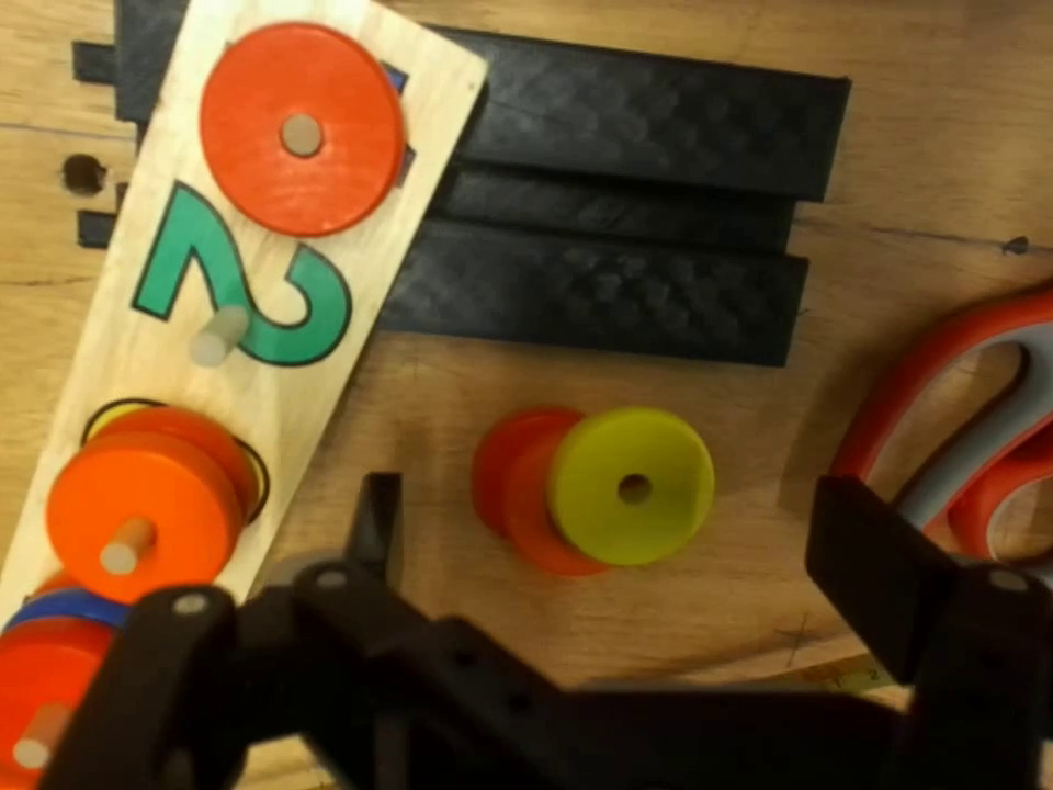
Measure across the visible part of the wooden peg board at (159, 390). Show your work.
Physical span ≈ 5.2 cm
Opposite edges: (73, 362), (317, 443)
Span in pixels = √((317 - 73)² + (443 - 362)²) = 257 px
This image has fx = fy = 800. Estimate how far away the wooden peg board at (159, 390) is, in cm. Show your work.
Depth = focal length · physical span / span in pixels = 800 · 5.2 / 257 = 16.2 cm
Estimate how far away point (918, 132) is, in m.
0.19
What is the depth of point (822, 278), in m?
0.20
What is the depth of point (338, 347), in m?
0.17
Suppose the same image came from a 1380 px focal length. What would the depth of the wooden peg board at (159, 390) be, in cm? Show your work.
Depth = focal length · physical span / span in pixels = 1380 · 5.2 / 257 = 27.9 cm
